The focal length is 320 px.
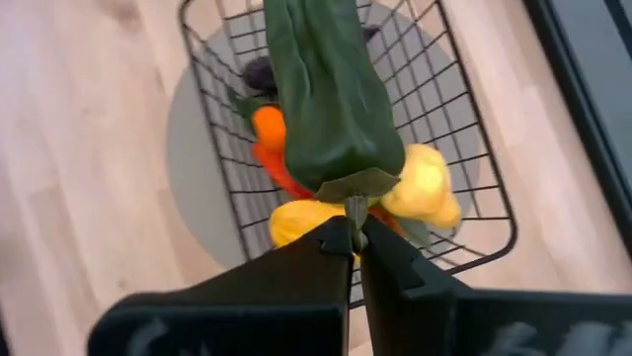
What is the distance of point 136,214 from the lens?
363mm

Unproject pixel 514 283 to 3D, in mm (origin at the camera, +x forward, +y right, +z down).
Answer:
(409, 259, 132)

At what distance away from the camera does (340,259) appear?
0.241ft

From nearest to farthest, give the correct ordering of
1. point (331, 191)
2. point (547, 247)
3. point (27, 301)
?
point (331, 191)
point (27, 301)
point (547, 247)

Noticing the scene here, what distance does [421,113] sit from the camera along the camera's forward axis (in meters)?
0.405

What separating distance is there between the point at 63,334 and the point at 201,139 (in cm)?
26.1

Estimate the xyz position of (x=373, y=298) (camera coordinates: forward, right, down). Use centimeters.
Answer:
(8.1, 1.5, 3.0)

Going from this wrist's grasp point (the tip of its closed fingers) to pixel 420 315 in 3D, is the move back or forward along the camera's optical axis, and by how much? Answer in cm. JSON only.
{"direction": "back", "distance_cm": 5.2}

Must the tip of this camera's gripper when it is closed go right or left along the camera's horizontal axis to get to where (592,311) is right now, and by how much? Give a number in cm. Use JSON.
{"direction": "right", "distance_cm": 2.2}

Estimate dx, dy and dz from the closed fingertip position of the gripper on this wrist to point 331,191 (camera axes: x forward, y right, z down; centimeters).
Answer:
(-1.0, -0.5, -1.5)

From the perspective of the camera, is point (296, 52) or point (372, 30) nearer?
point (296, 52)

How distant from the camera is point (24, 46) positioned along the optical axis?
1.190 feet

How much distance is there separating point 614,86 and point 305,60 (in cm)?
52.7

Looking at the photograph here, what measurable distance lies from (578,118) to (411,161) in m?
0.303

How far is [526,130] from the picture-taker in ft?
1.383

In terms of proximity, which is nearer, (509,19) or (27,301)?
(27,301)

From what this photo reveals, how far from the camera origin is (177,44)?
1.249 feet

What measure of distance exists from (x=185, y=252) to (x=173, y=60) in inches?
8.86

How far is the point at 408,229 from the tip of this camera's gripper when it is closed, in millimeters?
235

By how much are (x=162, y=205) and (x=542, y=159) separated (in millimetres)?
482

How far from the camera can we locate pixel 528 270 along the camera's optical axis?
1.348 ft

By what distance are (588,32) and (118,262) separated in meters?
0.664

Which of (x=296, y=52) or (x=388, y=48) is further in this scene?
(x=388, y=48)

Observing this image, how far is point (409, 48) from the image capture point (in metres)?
0.412

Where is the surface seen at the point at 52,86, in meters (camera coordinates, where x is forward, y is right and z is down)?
(0.363, -0.297, -0.107)

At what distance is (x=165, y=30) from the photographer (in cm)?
38.0

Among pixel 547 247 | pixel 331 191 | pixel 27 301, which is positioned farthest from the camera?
pixel 547 247
